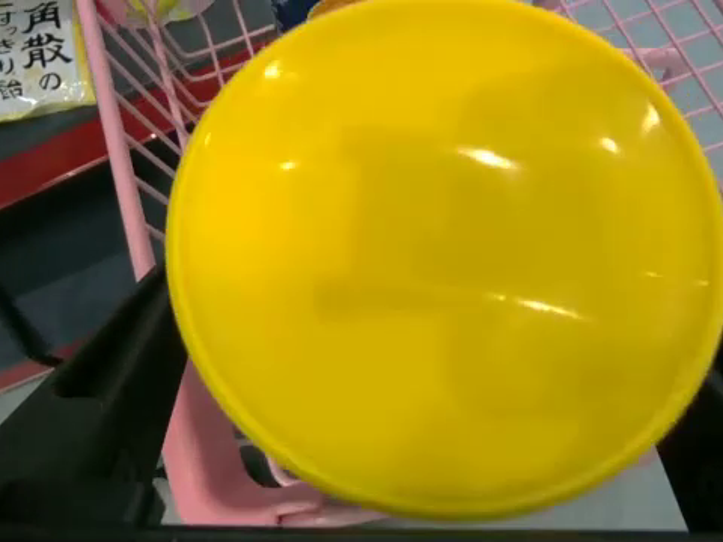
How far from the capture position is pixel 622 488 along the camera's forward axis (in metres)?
0.744

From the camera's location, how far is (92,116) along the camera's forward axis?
45.3cm

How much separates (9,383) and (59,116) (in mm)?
662

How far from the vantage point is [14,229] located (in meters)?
0.903

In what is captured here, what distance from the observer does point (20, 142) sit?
460mm

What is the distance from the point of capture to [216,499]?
144 millimetres

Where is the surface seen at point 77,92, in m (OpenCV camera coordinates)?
(-0.258, -0.161, 0.447)

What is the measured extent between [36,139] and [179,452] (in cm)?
43.6

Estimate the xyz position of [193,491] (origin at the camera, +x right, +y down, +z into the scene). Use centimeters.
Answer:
(-4.9, 6.4, 14.3)

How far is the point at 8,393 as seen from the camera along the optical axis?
36.47 inches

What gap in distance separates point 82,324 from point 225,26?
62.0cm

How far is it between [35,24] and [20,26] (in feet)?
0.050

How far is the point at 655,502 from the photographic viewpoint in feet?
2.370

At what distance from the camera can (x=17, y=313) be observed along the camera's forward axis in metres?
0.871

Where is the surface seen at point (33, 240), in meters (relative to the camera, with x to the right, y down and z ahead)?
(-0.593, -0.055, 0.890)

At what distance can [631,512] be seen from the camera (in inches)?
28.71

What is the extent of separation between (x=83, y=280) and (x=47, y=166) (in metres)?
0.432
